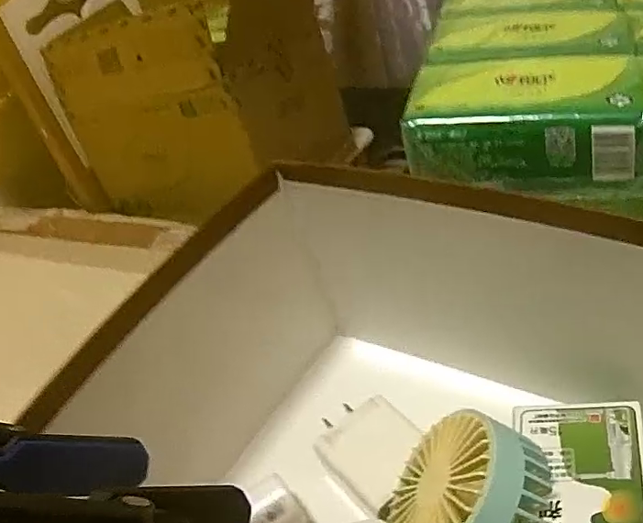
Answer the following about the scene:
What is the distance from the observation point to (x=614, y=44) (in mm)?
384

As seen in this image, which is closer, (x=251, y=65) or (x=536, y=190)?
(x=536, y=190)

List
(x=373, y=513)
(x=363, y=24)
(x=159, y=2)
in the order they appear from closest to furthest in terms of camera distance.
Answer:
1. (x=373, y=513)
2. (x=159, y=2)
3. (x=363, y=24)

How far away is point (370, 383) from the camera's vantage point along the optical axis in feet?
1.150

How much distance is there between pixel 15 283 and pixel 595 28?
1.067 metres

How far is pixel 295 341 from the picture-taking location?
0.358m

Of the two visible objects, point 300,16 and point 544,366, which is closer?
point 544,366

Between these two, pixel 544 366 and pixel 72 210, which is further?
pixel 72 210

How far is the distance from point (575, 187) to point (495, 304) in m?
0.101

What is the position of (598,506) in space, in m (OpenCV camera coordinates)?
(0.103, 0.090, 0.229)

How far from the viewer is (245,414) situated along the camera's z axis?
0.336m

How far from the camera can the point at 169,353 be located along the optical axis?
29.0cm

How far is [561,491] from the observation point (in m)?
0.239

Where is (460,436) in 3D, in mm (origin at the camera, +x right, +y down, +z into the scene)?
(50, 63, 239)

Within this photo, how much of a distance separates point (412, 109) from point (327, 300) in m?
0.114

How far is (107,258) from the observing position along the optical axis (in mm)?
1109

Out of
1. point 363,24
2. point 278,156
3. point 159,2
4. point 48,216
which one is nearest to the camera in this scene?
point 278,156

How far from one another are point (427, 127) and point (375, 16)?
4.392ft

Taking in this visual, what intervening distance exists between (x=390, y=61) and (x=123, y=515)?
1.626 metres

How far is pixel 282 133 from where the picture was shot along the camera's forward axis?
106.7cm

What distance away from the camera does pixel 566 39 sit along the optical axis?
1.318ft

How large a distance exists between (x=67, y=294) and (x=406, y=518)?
93.7 cm

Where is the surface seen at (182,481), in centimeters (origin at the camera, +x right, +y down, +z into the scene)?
(-6.7, 10.0, 30.6)
